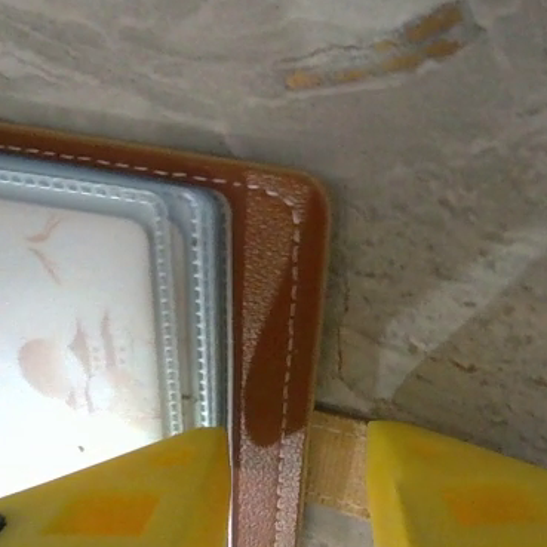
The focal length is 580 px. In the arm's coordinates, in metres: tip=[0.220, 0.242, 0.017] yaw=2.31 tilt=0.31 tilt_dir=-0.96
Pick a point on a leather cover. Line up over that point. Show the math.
Leather cover: pixel (279, 205)
Spot straight below the gripper: (301, 446)
Offset right in the picture ~ -0.003 m
Offset up in the picture ~ 0.042 m
Picture right, in the arm's axes = (cos(yaw), sin(yaw)) = (cos(2.31), sin(2.31)) = (-0.674, 0.739)
Picture up, in the arm's axes = (-sin(yaw), cos(yaw)) = (-0.739, -0.674)
Move = offset right * picture right + offset up * picture up = -0.003 * (-0.674, 0.739) + 0.042 * (-0.739, -0.674) = (-0.029, -0.031) m
New position = tip + move = (0.220, 0.242) + (-0.029, -0.031) = (0.191, 0.211) m
Length of the move = sqrt((-0.029)**2 + (-0.031)**2) = 0.042 m
Lined up already (within 0.02 m)? 0.042 >= 0.02, so no
